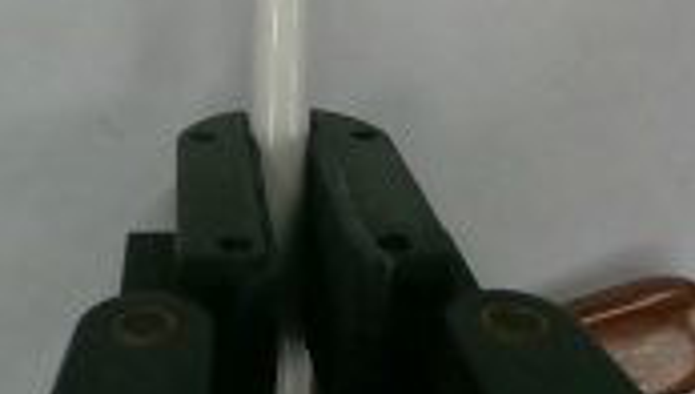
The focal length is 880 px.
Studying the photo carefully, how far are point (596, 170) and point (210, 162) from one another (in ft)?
0.205

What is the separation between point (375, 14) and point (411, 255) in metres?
0.052

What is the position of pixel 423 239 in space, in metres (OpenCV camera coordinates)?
(0.006, 0.003, 0.077)

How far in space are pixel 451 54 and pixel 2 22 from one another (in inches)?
2.37

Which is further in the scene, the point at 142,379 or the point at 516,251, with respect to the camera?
the point at 516,251

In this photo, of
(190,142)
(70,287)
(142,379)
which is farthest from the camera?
(70,287)

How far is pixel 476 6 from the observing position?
12.0 cm

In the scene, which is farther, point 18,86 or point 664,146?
point 664,146

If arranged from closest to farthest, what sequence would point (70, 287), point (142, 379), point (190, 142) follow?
point (142, 379)
point (190, 142)
point (70, 287)

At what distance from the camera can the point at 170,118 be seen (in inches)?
4.46

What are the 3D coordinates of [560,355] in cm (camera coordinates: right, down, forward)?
(1.5, 1.2, 6.9)

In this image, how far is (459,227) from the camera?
0.125m

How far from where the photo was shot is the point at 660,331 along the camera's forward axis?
4.98 inches

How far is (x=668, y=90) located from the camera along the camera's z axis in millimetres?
129

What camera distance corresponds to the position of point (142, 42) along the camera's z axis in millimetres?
111

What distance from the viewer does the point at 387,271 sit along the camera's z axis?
0.244ft

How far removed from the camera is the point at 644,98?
12.8cm

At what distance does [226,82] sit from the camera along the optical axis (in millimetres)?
110

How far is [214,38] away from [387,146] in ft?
0.103

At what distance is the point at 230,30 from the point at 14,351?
5.2 centimetres

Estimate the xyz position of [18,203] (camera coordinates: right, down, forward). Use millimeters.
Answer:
(-43, 1, 110)

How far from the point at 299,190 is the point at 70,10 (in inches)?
1.58

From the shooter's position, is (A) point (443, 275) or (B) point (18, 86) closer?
(A) point (443, 275)
